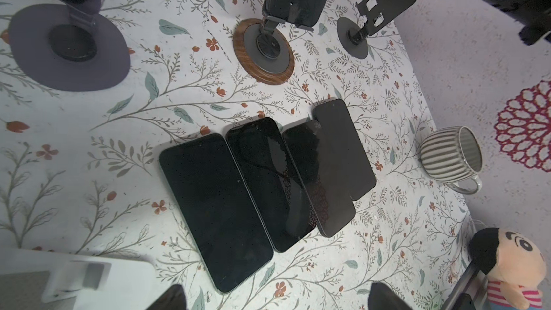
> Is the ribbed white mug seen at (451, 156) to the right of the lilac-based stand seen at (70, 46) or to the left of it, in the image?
Right.
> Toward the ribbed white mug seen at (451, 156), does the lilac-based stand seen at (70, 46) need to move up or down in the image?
Down.
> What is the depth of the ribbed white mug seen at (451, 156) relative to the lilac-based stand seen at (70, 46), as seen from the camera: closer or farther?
Farther.
